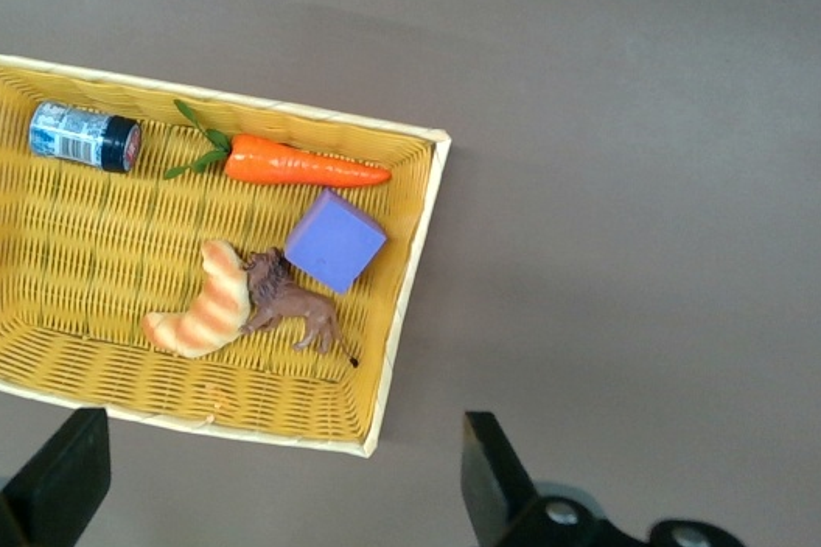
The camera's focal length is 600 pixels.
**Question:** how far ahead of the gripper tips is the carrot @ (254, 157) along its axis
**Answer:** ~0.360 metres

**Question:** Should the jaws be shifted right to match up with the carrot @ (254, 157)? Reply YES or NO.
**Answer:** NO

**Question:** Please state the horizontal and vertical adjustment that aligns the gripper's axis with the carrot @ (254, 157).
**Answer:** 0.052 metres to the left / 0.060 metres up

